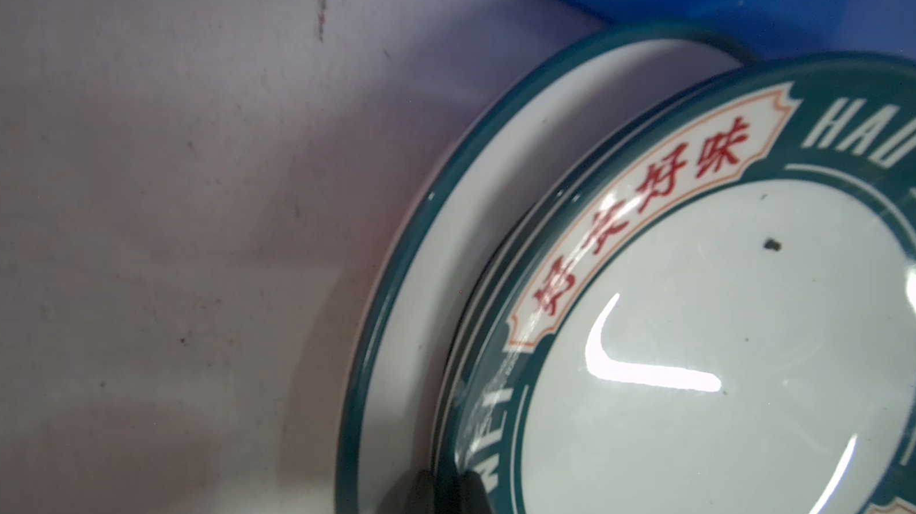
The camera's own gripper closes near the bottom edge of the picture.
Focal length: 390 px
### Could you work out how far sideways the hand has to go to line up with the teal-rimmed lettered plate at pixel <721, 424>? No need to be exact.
0.09 m to the right, approximately.

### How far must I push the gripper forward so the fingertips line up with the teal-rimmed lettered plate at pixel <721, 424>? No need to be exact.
Something like 0.03 m.

